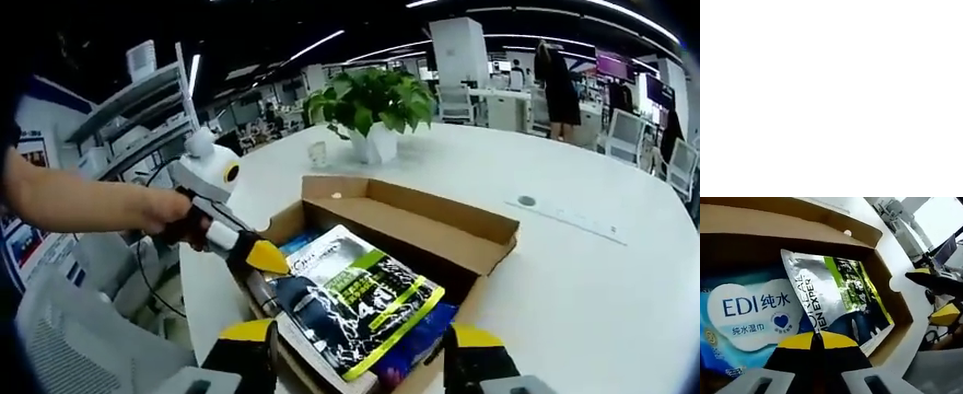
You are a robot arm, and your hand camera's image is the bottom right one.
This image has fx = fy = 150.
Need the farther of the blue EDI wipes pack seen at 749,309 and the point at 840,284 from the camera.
That would be the point at 840,284.

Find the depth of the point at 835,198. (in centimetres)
Close to 53.5 centimetres.

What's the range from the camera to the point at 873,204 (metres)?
Estimated at 4.202 metres.

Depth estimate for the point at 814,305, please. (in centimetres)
Looks like 13.9 centimetres.

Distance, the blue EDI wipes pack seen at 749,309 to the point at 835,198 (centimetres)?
I get 59.1 centimetres.

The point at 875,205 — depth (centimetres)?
I'd estimate 418.9 centimetres.

